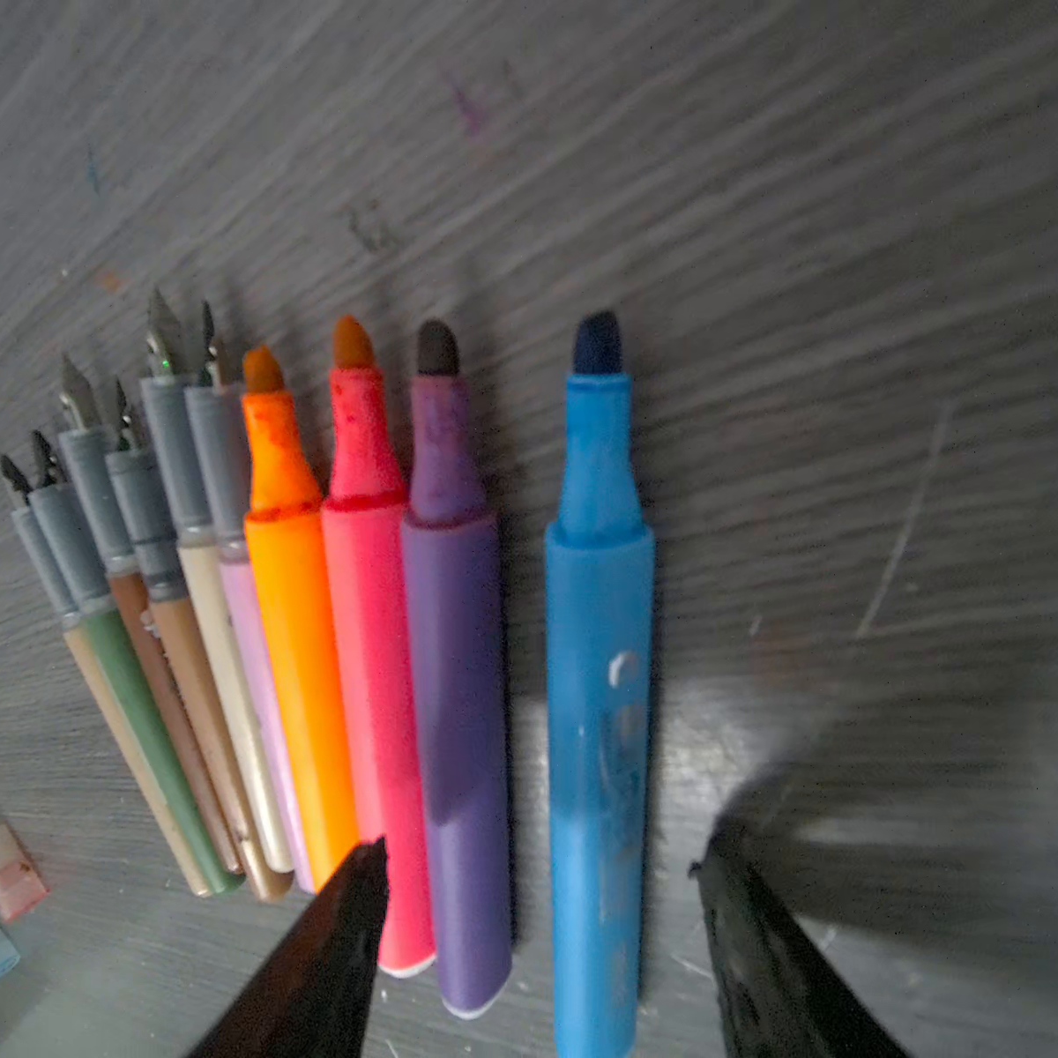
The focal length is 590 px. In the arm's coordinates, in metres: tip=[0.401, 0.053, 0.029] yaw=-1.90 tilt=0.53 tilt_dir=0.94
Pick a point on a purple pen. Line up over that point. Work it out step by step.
Purple pen: at (458, 689)
Spot straight below the gripper: (552, 856)
Error right in the image ≈ -0.015 m
Error up in the image ≈ 0.026 m
Image right, in the arm's axes = (cos(yaw), sin(yaw)) = (cos(-1.90), sin(-1.90)) = (-0.323, -0.946)
Image up, in the arm's axes = (-sin(yaw), cos(yaw)) = (0.946, -0.323)
Move = error right × image right + error up × image up = -0.015 × (-0.323, -0.946) + 0.026 × (0.946, -0.323) = (0.029, 0.006) m
New position = tip + move = (0.401, 0.053) + (0.029, 0.006) = (0.430, 0.059) m
Distance to move = √(0.029² + 0.006²) = 0.030 m
Lined up to begin with (within 0.02 m)? 0.030 ≥ 0.02, so no
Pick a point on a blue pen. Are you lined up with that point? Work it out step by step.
Blue pen: at (599, 689)
Spot straight below the gripper: (552, 856)
Error right in the image ≈ 0.007 m
Error up in the image ≈ 0.031 m
Image right, in the arm's axes = (cos(yaw), sin(yaw)) = (cos(-1.90), sin(-1.90)) = (-0.323, -0.946)
Image up, in the arm's axes = (-sin(yaw), cos(yaw)) = (0.946, -0.323)
Move = error right × image right + error up × image up = 0.007 × (-0.323, -0.946) + 0.031 × (0.946, -0.323) = (0.027, -0.017) m
New position = tip + move = (0.401, 0.053) + (0.027, -0.017) = (0.428, 0.036) m
Distance to move = √(0.027² + (-0.017)²) = 0.032 m
Lined up (within 0.02 m)? 0.032 ≥ 0.02, so no
